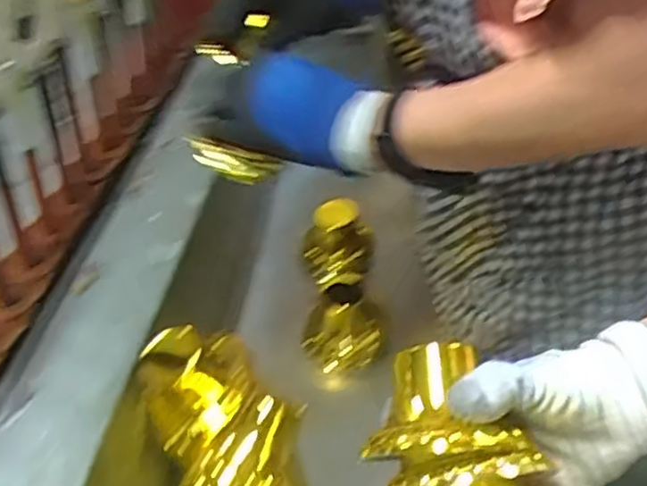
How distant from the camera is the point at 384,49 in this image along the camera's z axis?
3.862 ft

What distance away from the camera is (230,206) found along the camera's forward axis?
0.850 meters

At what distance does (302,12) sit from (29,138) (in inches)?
12.14

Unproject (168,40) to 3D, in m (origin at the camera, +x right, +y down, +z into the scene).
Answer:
(-0.205, -0.267, 0.920)

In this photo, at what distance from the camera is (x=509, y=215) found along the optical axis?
64.8 cm

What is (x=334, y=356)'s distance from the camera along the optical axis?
2.624 feet

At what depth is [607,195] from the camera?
0.596 metres

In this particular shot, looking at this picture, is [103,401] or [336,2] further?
[336,2]

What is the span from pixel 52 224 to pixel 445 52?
1.318 feet

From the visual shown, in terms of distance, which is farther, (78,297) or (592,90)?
(78,297)

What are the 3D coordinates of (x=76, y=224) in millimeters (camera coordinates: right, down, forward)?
(-248, -18, 694)

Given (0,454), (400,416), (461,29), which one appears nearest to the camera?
(400,416)

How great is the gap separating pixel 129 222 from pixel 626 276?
0.472 metres

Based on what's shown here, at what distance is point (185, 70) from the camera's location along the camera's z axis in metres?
0.922

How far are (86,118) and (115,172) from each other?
7.3cm

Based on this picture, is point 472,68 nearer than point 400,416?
No

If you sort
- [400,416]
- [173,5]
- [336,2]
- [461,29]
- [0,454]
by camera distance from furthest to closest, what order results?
1. [173,5]
2. [336,2]
3. [461,29]
4. [0,454]
5. [400,416]

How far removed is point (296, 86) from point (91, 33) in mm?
338

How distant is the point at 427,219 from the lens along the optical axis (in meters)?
0.695

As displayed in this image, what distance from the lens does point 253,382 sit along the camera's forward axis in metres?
0.590

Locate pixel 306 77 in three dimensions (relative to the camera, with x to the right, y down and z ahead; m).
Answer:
(-0.014, -0.138, 0.586)

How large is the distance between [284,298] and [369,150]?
1.208 feet

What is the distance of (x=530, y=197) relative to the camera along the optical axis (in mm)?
626
